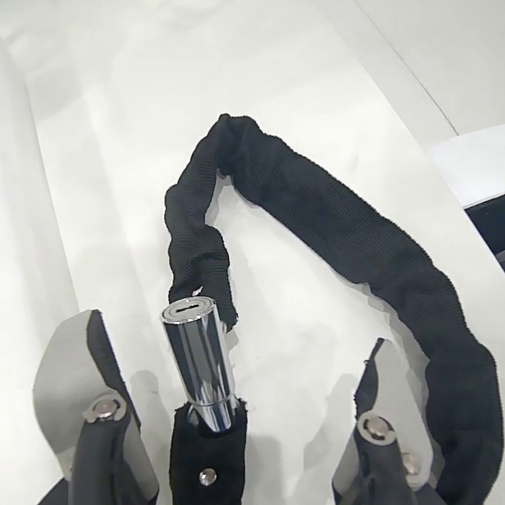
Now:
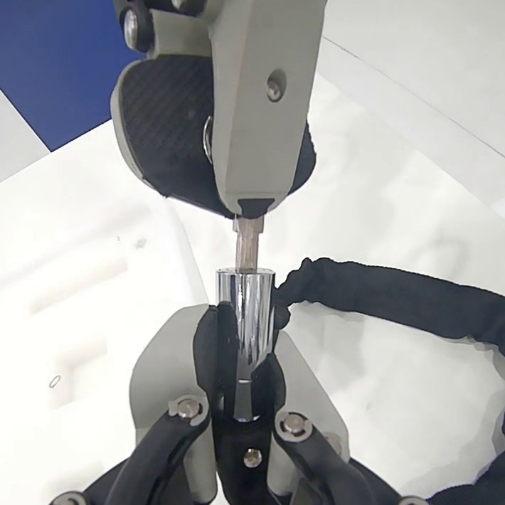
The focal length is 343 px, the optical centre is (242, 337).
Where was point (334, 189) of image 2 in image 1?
[244, 73]
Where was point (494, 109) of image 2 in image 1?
[441, 51]
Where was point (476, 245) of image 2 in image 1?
[398, 179]
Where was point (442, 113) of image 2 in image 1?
[390, 42]
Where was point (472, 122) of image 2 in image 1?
[417, 60]
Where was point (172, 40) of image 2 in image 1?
out of view
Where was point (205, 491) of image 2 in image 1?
on the gripper
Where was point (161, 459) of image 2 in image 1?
on the gripper
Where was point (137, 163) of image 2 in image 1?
moved
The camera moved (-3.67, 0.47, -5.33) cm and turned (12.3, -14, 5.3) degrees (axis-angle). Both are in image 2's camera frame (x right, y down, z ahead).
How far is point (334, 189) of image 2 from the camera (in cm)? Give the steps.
Match in image 1: (244, 73)
Lens distortion: too large to triangulate
Depth by eye ~ 29.5 cm
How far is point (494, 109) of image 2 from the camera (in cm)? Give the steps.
Match in image 1: (441, 51)
Lens distortion: too large to triangulate
Depth by eye ~ 111.3 cm
